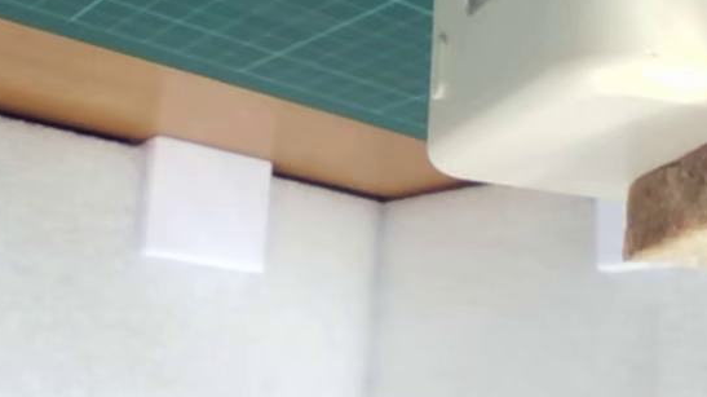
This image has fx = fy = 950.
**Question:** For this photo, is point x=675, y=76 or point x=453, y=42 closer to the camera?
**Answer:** point x=675, y=76

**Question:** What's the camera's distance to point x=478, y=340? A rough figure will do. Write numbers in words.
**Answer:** fifty-four centimetres

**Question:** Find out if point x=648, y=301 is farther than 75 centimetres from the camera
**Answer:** nope

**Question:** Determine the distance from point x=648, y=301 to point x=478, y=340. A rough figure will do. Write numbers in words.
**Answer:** eleven centimetres

